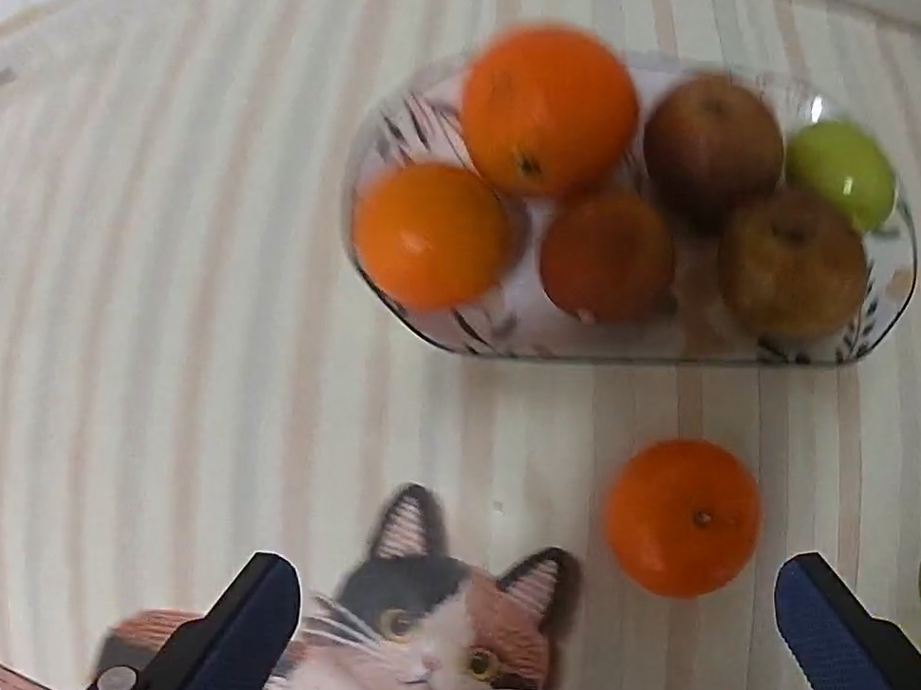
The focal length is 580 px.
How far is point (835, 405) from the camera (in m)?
0.26
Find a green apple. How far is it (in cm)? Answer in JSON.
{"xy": [833, 159], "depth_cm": 22.0}
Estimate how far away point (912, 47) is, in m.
0.30
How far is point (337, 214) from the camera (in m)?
0.27
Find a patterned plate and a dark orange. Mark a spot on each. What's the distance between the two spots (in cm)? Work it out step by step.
Patterned plate: at (416, 124), depth: about 25.9 cm
Dark orange: at (685, 506), depth: about 20.3 cm
Gap across the image: about 20.3 cm
Depth gap = 25.9 - 20.3 = 5.6 cm
Straight-line distance = sqrt(gap across the image^2 + depth gap^2) = sqrt(20.3^2 + 5.6^2) = 21.1 cm
